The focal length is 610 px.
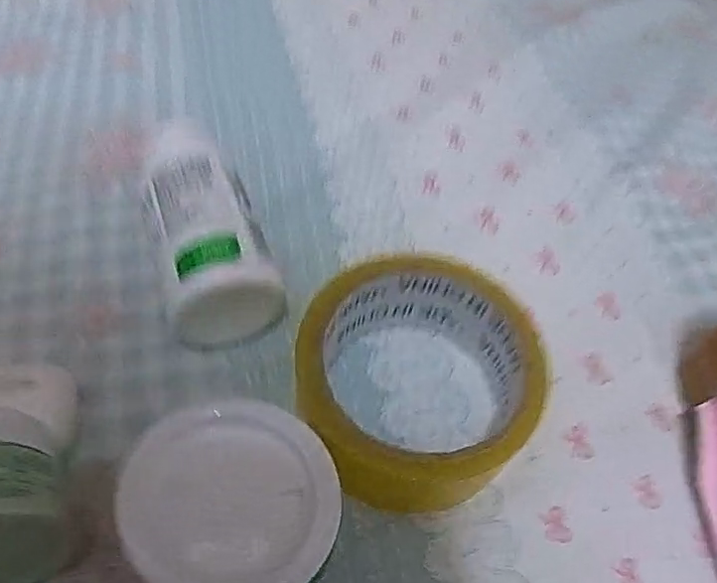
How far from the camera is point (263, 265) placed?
231mm

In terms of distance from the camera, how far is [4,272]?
0.253 metres

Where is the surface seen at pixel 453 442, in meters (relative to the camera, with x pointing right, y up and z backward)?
(0.037, -0.057, -0.228)

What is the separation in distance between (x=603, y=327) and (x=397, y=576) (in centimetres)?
14.9

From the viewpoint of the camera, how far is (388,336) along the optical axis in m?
0.252

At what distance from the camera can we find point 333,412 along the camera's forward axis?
0.193 metres

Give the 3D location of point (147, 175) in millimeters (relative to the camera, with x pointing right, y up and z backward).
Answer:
(-91, 55, -257)

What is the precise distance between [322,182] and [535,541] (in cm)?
19.0

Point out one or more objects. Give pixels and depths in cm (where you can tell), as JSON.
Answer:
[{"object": "white-lidded green jar", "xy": [228, 510]}, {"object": "checked blue bedsheet", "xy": [478, 98], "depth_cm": 35.4}]

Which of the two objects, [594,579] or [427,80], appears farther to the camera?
[427,80]

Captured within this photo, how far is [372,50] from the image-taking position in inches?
14.74

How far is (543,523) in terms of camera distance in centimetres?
21.3

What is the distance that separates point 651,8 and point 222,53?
40.1 centimetres

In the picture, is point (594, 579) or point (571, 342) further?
point (571, 342)

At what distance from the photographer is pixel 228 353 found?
240mm

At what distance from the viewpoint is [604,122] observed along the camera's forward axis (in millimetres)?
360

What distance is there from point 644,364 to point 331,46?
0.862 feet

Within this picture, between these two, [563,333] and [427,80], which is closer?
[563,333]
